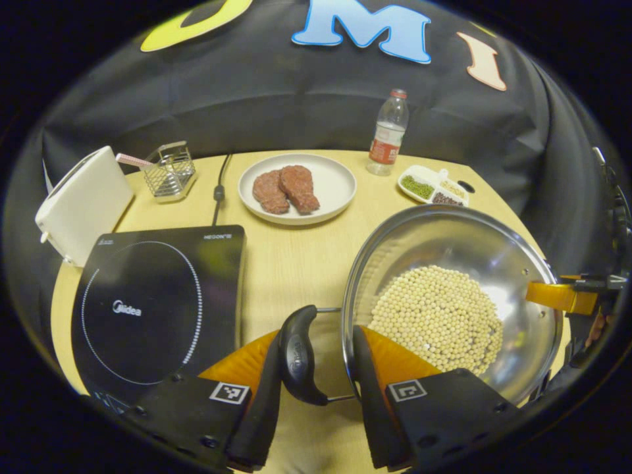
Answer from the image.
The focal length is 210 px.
Input: Roughly how far is the pot at <453, 237> from the soybeans at <437, 319> in the actual scene?
Output: 113 mm
Input: Tell me the distance from the camera to the pot at <453, 237>.
Output: 220 mm
Input: With the induction cooktop at <157, 303> as zero, what's the depth of the spot at <272, 222>?
Output: 164 mm
Input: Find the distance between the soybeans at <437, 319> and the camera.
Output: 190 mm
Input: Is the spot at <397, 211> in front of the spot at <453, 234>, as seen from the camera? Return a boolean.
Output: false
Input: Along the viewing direction, how far away is the spot at <320, 341>?
Output: 203 mm
Input: depth of the spot at <228, 278>
Output: 201 mm
